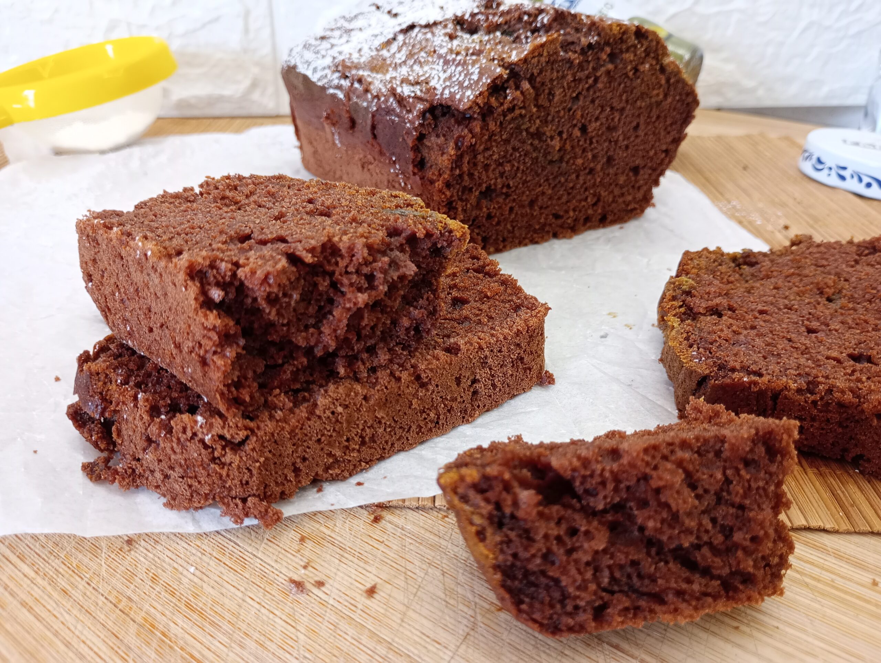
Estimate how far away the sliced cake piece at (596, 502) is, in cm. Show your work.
Edges: (447, 505), (797, 432)
True size: about 7.0 cm
Size in pixels = sqrt((797 - 447)^2 + (505 - 432)^2) = 358 px
Focal length: about 710 px
Distance = focal length * true size / size in pixels = 710 * 7.0 / 358 = 13.9 cm
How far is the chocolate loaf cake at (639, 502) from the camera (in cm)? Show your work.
Edges: (446, 502), (797, 426)
True size: about 7.1 cm
Size in pixels = sqrt((797 - 446)^2 + (502 - 426)^2) = 359 px
Distance = focal length * true size / size in pixels = 710 * 7.1 / 359 = 14.0 cm
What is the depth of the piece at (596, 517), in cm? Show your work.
Edges: (446, 504), (797, 429)
True size: about 7.0 cm
Size in pixels = sqrt((797 - 446)^2 + (504 - 429)^2) = 359 px
Distance = focal length * true size / size in pixels = 710 * 7.0 / 359 = 13.8 cm
